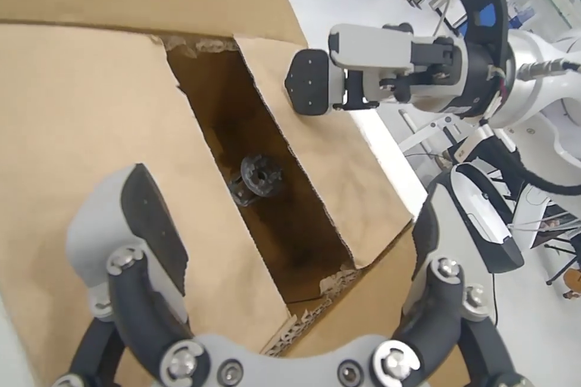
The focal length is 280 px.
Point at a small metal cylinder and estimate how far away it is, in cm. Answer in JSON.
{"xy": [258, 178], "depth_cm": 33.8}
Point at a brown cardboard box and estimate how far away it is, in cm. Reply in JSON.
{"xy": [73, 78], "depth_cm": 15.3}
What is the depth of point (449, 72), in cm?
18.0
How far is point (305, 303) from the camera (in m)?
0.202
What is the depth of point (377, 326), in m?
0.208
